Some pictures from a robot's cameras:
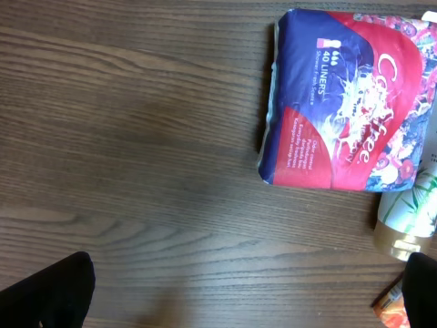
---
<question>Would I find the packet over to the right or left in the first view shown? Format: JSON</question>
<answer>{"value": "right"}</answer>
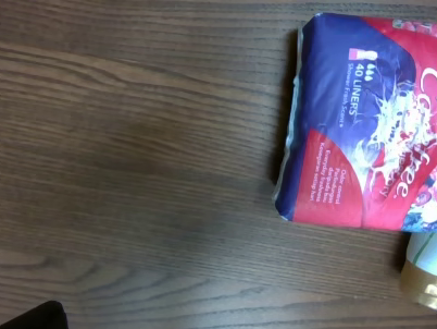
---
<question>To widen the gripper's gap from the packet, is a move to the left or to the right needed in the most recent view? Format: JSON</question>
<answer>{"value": "left"}</answer>
